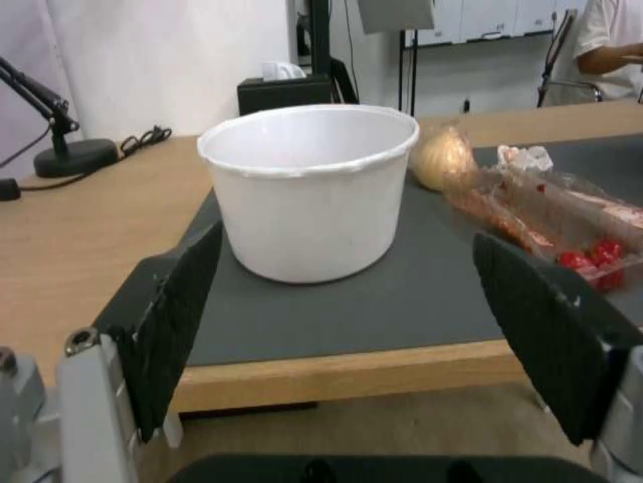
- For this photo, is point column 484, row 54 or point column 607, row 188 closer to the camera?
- point column 607, row 188
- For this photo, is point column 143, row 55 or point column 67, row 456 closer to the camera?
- point column 67, row 456
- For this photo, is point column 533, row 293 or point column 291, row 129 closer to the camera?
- point column 533, row 293
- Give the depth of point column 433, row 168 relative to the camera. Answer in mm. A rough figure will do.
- 448 mm
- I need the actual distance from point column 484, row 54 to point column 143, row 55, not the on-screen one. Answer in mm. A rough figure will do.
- 2863 mm
